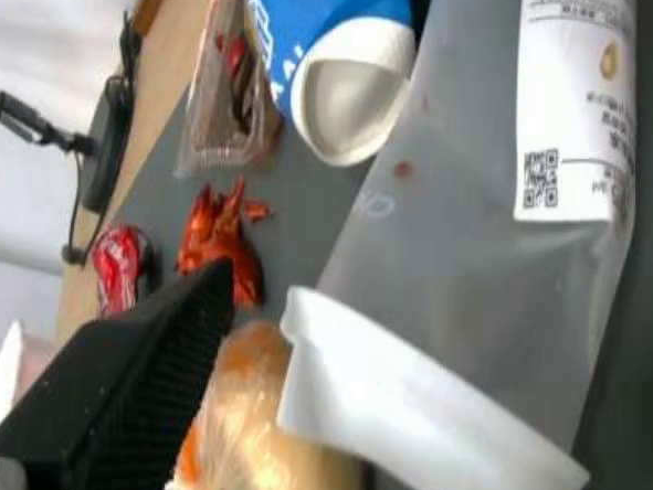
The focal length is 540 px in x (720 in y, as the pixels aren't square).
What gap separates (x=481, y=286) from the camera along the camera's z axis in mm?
125

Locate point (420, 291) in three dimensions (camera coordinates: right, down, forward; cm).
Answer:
(2.4, 0.9, 13.2)

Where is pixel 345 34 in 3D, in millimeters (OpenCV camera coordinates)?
(8, -64, 218)

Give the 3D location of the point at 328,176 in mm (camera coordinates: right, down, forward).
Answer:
(2, -29, 309)

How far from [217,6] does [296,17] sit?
23.1 centimetres

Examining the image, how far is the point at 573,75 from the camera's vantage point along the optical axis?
12.5cm

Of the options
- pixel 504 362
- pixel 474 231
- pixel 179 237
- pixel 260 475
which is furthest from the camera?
pixel 179 237

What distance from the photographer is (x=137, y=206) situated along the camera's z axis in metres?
0.652

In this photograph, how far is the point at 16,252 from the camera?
132.9 cm

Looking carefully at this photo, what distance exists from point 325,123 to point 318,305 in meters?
0.122

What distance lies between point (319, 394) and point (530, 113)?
0.075 meters

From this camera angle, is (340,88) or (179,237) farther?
(179,237)

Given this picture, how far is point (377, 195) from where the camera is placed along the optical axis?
0.548 feet

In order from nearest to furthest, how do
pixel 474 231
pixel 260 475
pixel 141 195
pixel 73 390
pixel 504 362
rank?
pixel 73 390
pixel 504 362
pixel 474 231
pixel 260 475
pixel 141 195

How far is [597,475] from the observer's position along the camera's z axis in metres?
0.150

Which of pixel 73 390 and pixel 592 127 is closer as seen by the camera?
pixel 73 390

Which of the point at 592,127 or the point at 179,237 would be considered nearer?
the point at 592,127

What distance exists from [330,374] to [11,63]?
38.32 inches

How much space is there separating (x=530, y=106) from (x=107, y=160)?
28.65 inches

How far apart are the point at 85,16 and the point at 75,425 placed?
35.01 inches

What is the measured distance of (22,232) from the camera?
127.9 centimetres

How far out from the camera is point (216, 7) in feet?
1.517

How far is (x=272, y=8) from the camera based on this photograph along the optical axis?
0.260m
